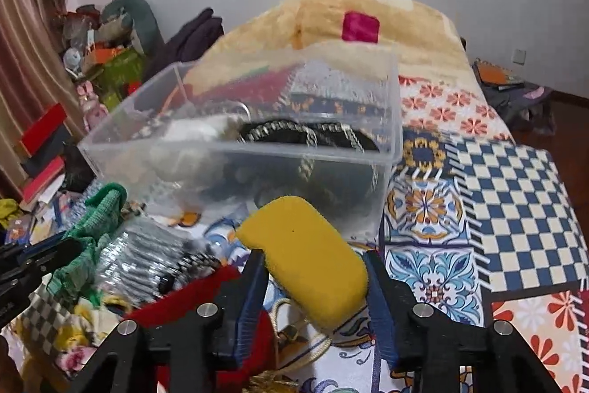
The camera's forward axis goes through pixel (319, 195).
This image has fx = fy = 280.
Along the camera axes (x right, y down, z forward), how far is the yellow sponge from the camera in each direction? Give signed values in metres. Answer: (-0.002, 0.025, 0.113)
